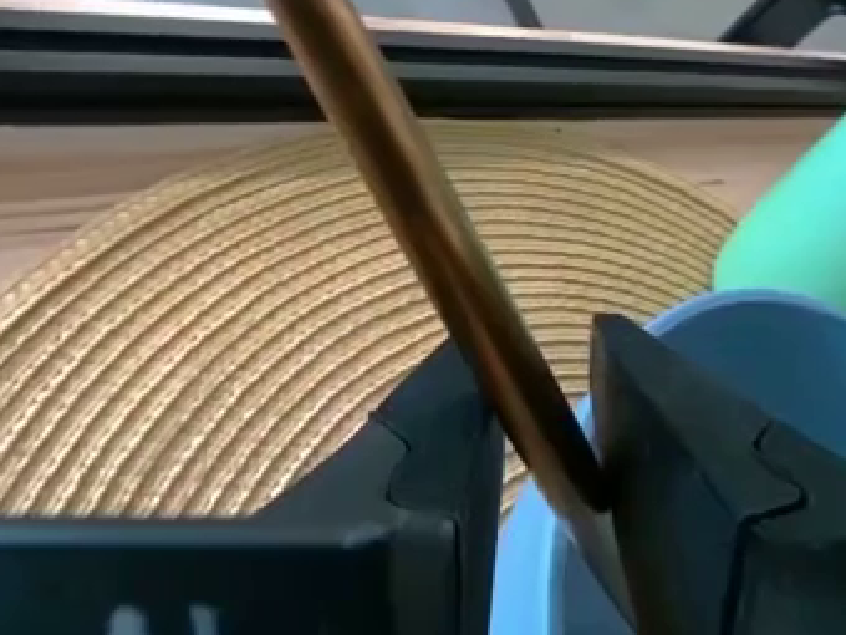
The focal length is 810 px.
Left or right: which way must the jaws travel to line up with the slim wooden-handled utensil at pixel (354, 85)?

left

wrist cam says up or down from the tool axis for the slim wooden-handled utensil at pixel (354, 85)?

up

